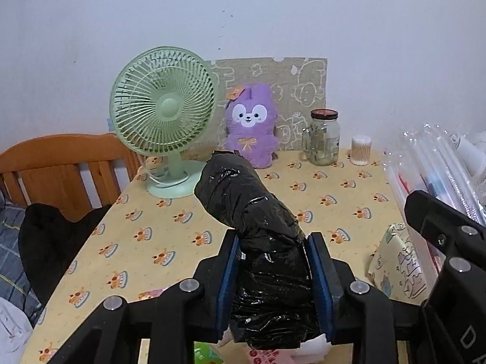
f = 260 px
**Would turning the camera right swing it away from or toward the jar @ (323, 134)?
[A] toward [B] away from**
A

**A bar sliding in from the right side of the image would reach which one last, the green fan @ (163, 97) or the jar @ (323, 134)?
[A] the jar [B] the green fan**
B

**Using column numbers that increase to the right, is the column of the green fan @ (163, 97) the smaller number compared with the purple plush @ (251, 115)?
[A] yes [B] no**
A

